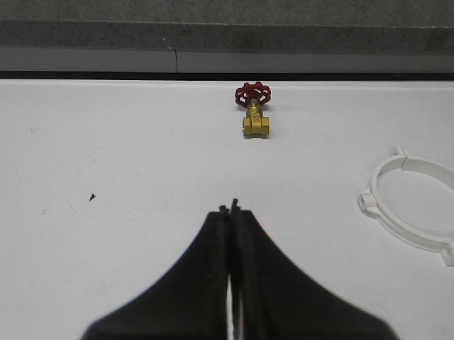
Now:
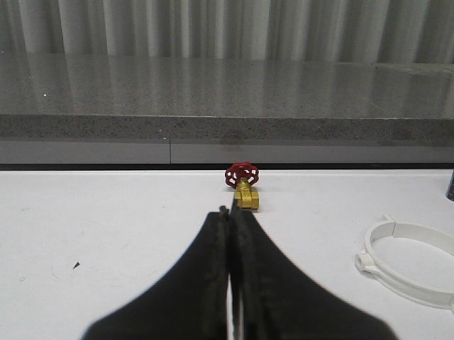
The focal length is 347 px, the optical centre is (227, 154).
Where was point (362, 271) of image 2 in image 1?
[363, 210]
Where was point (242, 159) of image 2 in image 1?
[254, 68]
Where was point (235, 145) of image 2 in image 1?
[248, 55]
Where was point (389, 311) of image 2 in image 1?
[382, 253]
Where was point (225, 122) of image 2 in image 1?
[236, 30]
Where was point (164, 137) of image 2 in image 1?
[169, 47]
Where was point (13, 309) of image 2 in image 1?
[39, 243]
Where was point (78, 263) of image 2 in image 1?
[93, 195]
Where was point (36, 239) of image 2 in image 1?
[50, 167]
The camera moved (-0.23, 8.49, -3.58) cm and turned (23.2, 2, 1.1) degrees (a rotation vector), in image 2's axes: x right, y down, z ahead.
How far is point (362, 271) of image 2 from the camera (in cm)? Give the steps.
In image 1: (363, 210)
Lens distortion: small
Without the rotation = (363, 210) rotated by (-23.2, -2, -1.1) degrees = (373, 369)
Shift in y = 369 - 271 = 98 px
Pixels from centre = 369 - 154 = 215 px
Depth = (focal length · move down - pixels from centre · move ahead) / shift = (347 · 8.49 - 215 · (-3.58)) / 98 = (2946.03 - (-769.7)) / 98 = 3715.73 / 98 = 37.9 cm
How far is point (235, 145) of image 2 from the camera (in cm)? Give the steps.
In image 1: (248, 55)
Lens distortion: small
Without the rotation = (248, 55) rotated by (-23.2, -2, -1.1) degrees = (235, 198)
Shift in y = 198 - 145 = 53 px
Pixels from centre = 198 - 154 = 44 px
Depth = (focal length · move down - pixels from centre · move ahead) / shift = (347 · 8.49 - 44 · (-3.58)) / 53 = (2946.03 - (-157.52)) / 53 = 3103.55 / 53 = 58.6 cm
